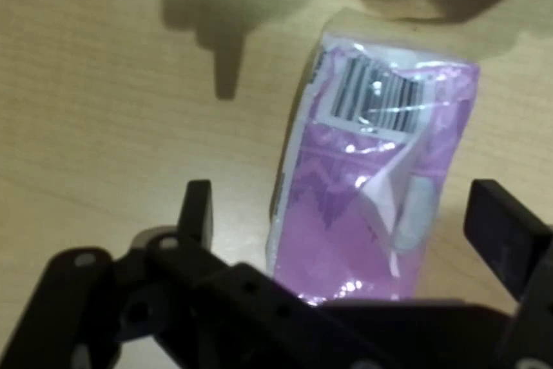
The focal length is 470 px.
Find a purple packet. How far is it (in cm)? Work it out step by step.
Location: (387, 103)
Endpoints: (286, 151), (439, 198)
Apparent span = sqrt((439 - 286)^2 + (198 - 151)^2) = 160 px
True span: about 5.9 cm
Depth = focal length * true span / apparent span = 470 * 5.9 / 160 = 17.3 cm
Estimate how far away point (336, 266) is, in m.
0.193
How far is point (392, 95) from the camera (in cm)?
17.6
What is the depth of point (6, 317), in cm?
23.6
